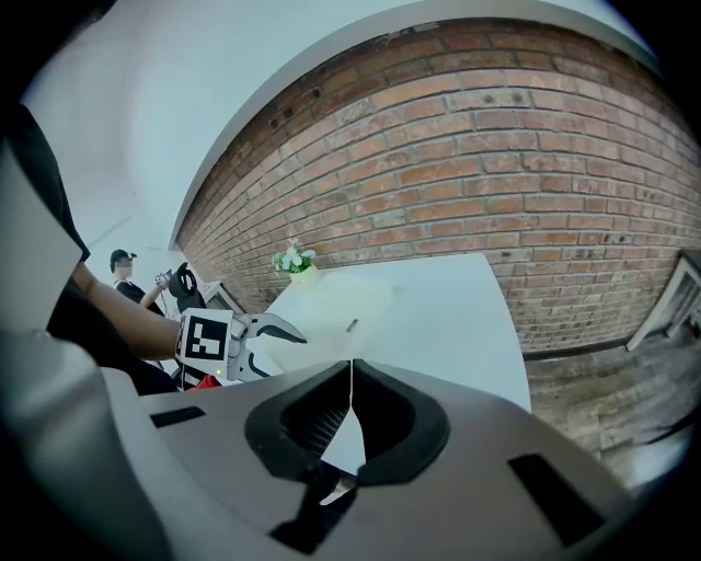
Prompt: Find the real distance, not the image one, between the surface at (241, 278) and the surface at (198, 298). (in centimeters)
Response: About 67.2cm.

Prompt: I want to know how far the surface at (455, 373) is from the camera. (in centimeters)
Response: About 24.7cm.

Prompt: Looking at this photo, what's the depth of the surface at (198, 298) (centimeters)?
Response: About 63.6cm.

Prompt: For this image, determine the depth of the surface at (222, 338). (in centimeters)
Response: About 18.2cm.

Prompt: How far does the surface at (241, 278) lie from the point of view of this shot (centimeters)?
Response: About 126.9cm.

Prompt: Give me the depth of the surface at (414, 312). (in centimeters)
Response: About 40.1cm.

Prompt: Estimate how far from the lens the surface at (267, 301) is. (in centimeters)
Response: About 131.9cm.

